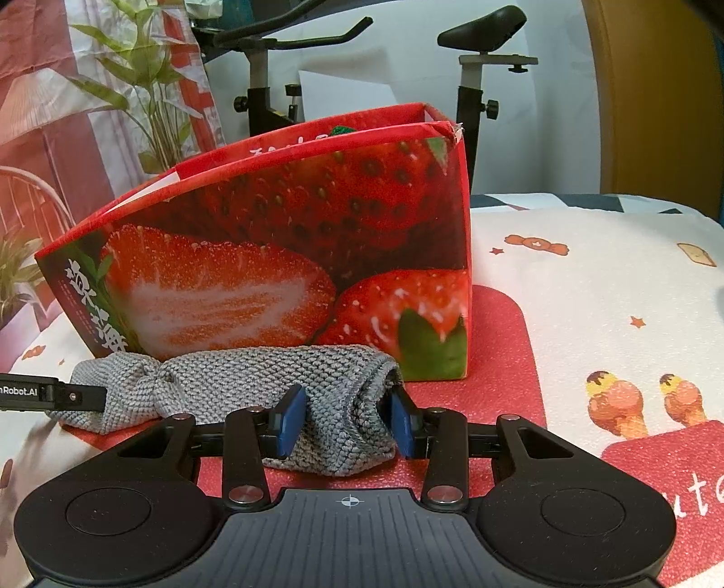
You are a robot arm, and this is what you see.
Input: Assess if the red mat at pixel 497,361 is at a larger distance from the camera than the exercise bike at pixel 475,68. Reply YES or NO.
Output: NO
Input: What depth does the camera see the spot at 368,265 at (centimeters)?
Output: About 14.0 centimeters.
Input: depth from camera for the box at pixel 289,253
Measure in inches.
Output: It's about 5.6 inches away.
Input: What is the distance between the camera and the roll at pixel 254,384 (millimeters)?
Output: The depth is 149 millimeters.
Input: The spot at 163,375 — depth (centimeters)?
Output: 17.7 centimeters.
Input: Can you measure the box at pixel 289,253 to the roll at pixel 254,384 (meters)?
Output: Just about 0.061 meters.
